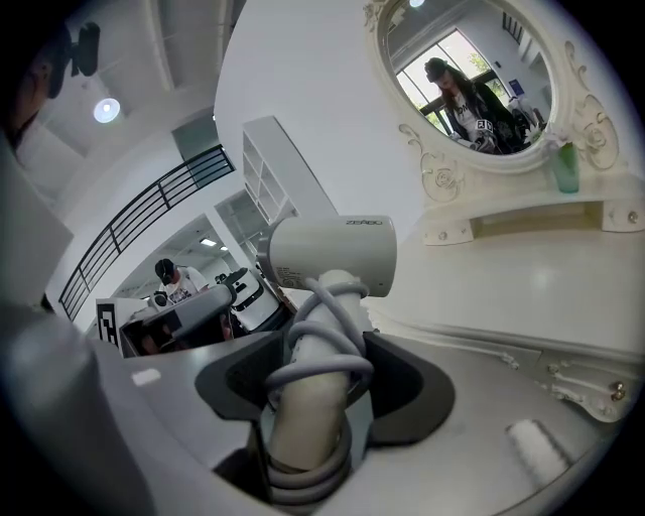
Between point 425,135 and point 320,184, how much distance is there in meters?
0.76

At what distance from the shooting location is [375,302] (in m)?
0.40

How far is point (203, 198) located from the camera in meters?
2.35

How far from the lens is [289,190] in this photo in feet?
3.03

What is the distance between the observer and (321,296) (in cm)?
9.4

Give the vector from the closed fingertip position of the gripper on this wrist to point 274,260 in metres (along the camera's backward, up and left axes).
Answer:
(-0.008, 0.050, 0.030)

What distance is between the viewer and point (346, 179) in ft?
2.64

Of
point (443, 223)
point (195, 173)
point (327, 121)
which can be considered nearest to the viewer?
point (443, 223)

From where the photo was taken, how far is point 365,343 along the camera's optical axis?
0.294ft

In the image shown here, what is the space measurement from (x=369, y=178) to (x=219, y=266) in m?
4.77

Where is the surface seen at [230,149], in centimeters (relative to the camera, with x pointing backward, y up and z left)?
(-219.1, 195.5, 168.7)

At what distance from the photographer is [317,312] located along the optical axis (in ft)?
0.31

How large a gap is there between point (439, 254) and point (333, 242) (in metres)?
0.46

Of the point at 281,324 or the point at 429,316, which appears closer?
the point at 429,316

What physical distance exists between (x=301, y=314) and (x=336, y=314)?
0.077 feet

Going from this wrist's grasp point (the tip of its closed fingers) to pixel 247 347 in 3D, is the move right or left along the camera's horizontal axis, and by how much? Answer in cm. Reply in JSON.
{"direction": "left", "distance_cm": 3.5}

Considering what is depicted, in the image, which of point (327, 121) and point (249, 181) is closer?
point (327, 121)

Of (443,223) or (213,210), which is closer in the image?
(443,223)

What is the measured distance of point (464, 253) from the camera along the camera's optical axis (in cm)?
33.3

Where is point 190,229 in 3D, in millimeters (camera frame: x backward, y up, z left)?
(-2537, 559, 2713)

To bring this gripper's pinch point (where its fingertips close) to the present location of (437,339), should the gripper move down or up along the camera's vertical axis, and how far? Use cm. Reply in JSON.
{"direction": "down", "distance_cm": 11.6}

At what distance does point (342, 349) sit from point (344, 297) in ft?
0.11

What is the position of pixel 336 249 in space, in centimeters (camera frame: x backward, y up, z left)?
(-10.8, 0.5, -1.0)

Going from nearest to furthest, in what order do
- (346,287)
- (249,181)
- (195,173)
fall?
(346,287) < (249,181) < (195,173)

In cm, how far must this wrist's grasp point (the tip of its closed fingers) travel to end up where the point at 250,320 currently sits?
227.6

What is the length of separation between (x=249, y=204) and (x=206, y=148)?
1.72 m

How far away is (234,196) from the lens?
2658 mm
